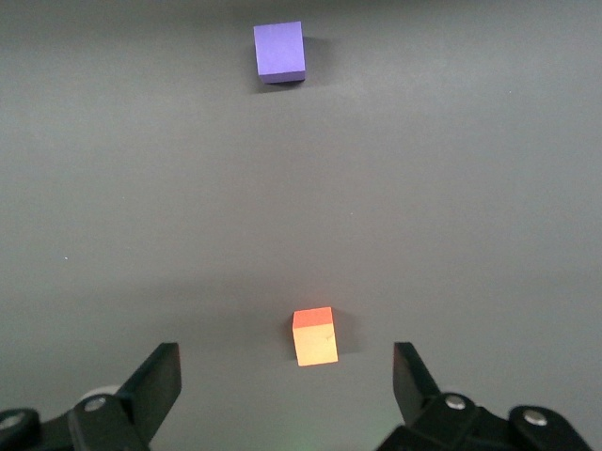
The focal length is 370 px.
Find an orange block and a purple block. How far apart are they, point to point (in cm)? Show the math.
Orange block: at (312, 324), depth ≈ 54.7 cm
Purple block: at (278, 41), depth ≈ 46.5 cm
Difference across the image ≈ 38.8 cm
Depth difference = 54.7 - 46.5 = 8.2 cm
Distance = √(difference across the image² + depth difference²) = √(38.8² + 8.2²) = 39.7 cm
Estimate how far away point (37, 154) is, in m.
0.55
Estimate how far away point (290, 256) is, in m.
0.58
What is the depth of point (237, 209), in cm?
56.5
